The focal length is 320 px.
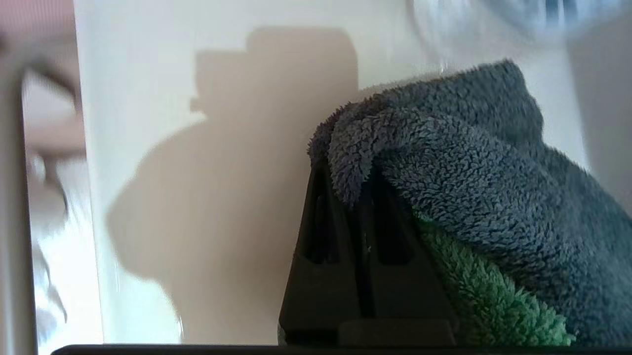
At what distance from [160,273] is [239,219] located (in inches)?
1.53

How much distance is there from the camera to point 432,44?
0.159m

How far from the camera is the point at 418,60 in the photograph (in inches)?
6.11

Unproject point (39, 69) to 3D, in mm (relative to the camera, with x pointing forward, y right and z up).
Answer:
(128, -112, 46)

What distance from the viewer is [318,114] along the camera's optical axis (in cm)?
14.4

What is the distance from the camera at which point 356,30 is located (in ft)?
0.500

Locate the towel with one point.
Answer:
(474, 162)

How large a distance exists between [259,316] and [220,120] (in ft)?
0.280

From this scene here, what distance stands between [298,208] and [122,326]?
0.085m

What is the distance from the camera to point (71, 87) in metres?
0.128

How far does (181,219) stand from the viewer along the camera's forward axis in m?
0.132

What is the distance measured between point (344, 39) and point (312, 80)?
0.088 ft

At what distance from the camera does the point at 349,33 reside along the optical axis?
0.498 ft

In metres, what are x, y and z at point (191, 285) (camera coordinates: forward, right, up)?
(0.131, -0.052, -0.043)

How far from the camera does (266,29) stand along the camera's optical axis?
5.76 inches
